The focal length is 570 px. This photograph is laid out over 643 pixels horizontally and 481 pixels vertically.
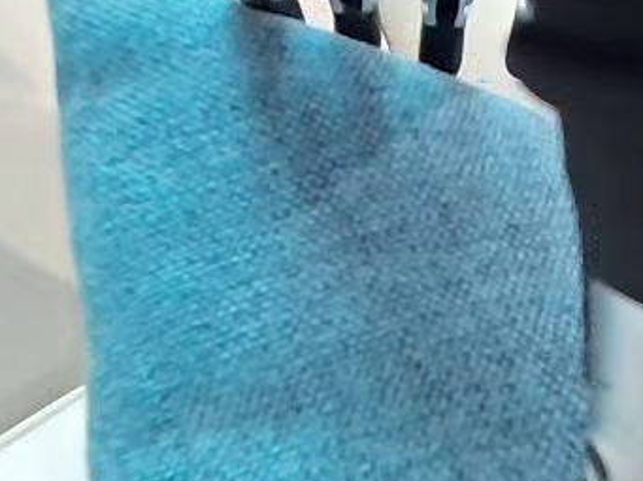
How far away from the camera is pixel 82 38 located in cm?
12.3

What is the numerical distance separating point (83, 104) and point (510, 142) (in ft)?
0.279

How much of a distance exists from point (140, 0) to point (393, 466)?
0.101 meters

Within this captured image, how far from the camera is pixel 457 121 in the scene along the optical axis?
10.6 cm

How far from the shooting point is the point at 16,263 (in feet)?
0.775

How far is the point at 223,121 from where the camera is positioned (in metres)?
0.115

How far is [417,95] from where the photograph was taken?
10.9 centimetres

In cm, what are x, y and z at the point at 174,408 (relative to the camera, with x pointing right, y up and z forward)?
(-2.5, -2.9, 10.9)

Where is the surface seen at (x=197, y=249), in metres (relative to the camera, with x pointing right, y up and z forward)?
(-0.022, -0.001, 0.112)

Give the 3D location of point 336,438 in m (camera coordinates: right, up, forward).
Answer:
(0.003, -0.034, 0.102)

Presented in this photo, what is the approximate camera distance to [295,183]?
111 mm

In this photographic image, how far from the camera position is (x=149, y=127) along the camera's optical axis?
0.384 feet

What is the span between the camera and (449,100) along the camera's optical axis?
0.106 m

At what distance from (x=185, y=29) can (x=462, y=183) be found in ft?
0.208

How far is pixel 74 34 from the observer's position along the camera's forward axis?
124 mm

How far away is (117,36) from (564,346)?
105 millimetres

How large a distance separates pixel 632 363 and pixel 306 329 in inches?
2.26

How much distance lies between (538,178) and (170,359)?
0.244ft
